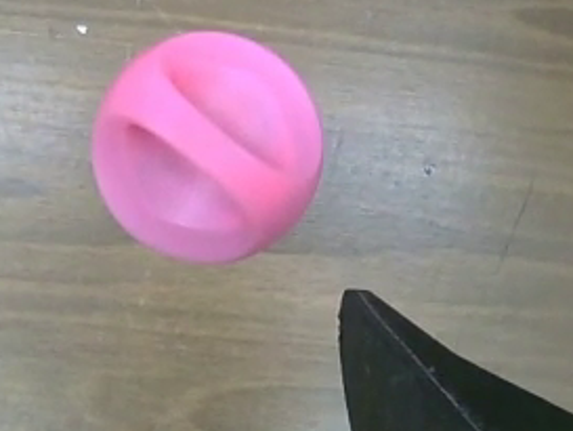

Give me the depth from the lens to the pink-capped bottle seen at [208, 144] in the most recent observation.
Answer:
13.5 centimeters
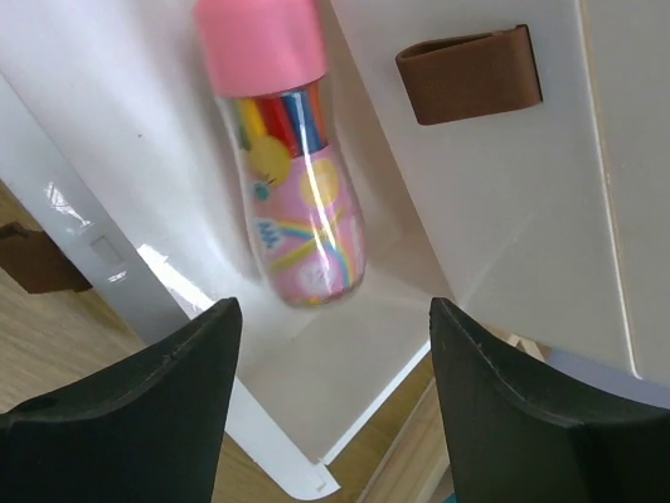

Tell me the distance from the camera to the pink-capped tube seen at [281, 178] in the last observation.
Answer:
18.5 centimeters
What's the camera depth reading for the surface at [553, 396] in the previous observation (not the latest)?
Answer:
28.0 centimeters
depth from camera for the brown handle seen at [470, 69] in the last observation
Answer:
12.4 centimeters
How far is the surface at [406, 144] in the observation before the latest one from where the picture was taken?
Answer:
27.4 centimeters
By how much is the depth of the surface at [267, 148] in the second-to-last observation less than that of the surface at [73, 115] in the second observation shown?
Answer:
4.7 centimeters
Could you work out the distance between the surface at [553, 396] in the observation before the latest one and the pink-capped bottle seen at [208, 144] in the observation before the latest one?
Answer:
19.0 centimeters
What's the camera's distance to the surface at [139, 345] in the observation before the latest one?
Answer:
26.9 centimeters
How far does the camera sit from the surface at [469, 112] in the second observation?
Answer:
13.2 centimeters
